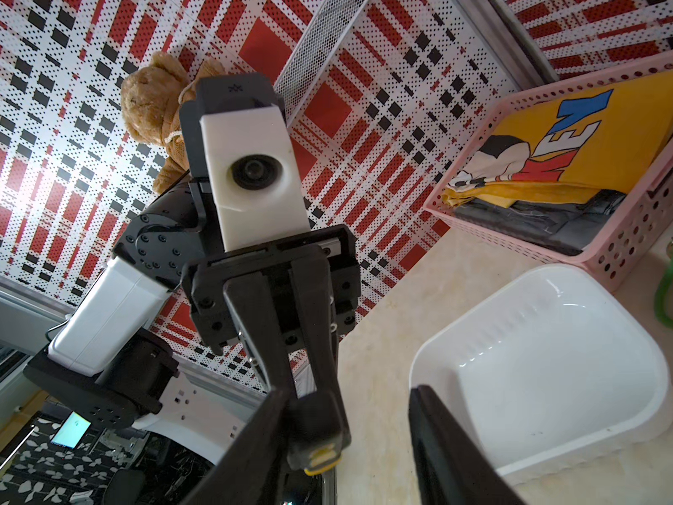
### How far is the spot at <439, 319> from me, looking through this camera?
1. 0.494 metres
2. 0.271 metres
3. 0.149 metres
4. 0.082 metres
1

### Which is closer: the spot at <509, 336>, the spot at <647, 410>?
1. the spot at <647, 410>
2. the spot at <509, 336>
1

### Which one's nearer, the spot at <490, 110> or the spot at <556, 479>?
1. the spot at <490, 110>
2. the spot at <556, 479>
2

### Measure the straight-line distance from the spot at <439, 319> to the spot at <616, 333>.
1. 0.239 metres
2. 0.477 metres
1

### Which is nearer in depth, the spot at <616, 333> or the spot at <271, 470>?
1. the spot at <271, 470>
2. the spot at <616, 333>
1

